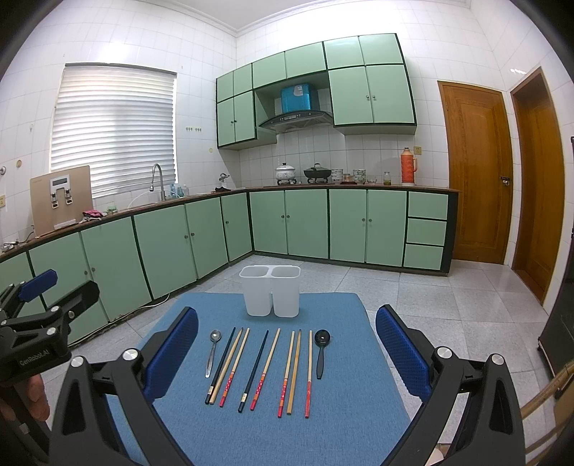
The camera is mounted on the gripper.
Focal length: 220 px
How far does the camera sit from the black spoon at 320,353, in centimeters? 42.4 centimeters
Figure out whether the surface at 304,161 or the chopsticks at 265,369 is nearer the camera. the chopsticks at 265,369
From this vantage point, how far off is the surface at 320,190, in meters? 2.036 meters
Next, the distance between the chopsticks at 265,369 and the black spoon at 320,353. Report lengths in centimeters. 12.0 centimeters
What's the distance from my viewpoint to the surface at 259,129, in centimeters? 233.3 centimeters
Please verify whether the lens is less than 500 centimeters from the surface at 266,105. yes
